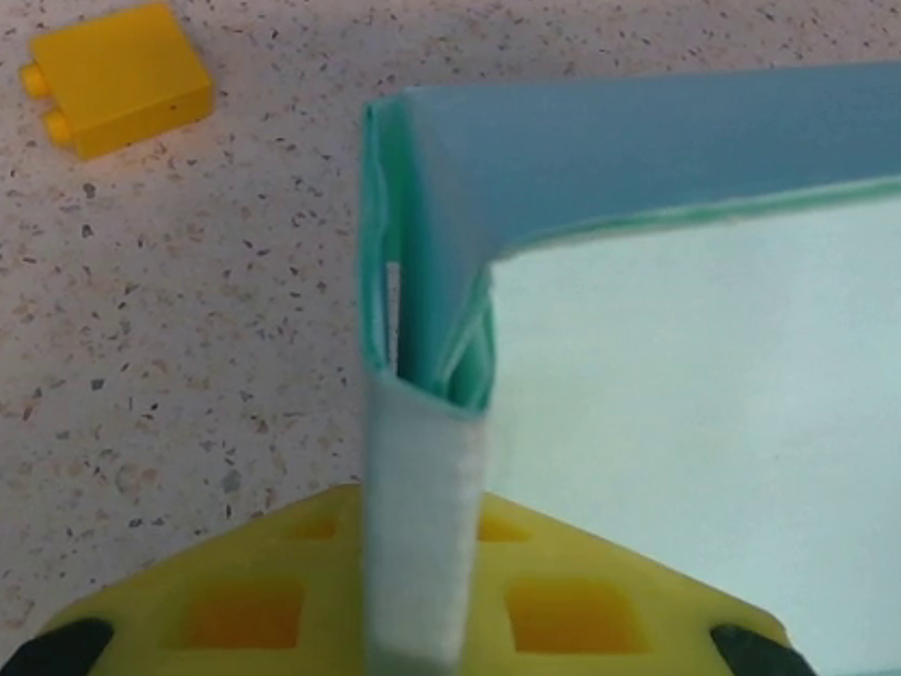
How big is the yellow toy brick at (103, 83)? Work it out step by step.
Physical span ≈ 4.1 cm
Edge pixels: (45, 105), (196, 50)
Span in the image = sqrt((196 - 45)^2 + (105 - 50)^2) = 161 px
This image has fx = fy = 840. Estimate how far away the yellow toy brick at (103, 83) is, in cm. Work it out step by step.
Depth = focal length * physical span / span in the image = 840 * 4.1 / 161 = 21.4 cm
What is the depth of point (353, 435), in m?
0.20
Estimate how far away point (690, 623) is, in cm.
6.3
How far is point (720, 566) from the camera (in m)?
0.11
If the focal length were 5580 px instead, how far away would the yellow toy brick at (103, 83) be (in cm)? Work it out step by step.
Depth = focal length * physical span / span in the image = 5580 * 4.1 / 161 = 142.1 cm
